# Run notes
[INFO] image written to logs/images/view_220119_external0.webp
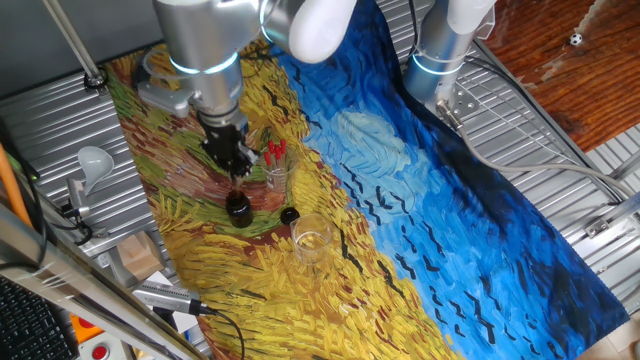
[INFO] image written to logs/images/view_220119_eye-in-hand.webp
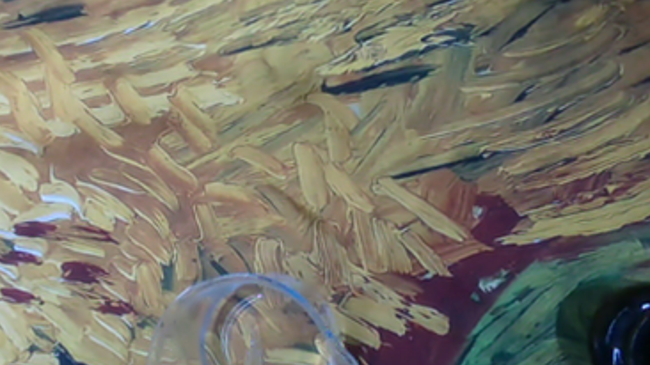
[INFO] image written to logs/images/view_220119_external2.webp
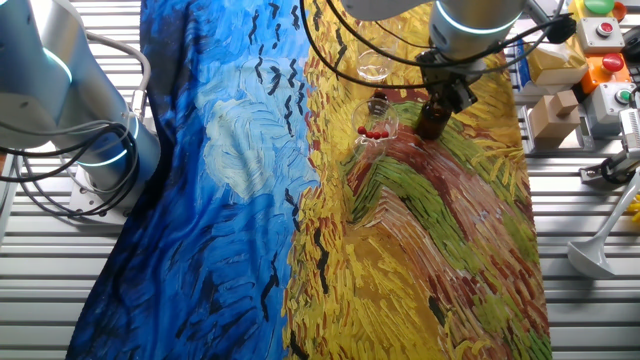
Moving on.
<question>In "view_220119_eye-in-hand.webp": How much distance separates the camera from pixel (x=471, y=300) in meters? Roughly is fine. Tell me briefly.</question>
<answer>0.45 metres from the camera.</answer>
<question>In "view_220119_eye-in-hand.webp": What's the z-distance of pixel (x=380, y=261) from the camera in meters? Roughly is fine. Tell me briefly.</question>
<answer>Close to 0.45 metres.</answer>
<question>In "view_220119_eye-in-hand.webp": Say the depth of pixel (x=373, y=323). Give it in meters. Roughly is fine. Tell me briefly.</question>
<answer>Close to 0.45 metres.</answer>
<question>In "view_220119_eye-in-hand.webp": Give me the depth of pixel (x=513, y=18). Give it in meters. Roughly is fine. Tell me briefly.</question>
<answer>Depth: 0.46 metres.</answer>
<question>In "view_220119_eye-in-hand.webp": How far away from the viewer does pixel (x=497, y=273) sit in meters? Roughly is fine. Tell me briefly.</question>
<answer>It's 0.45 metres away.</answer>
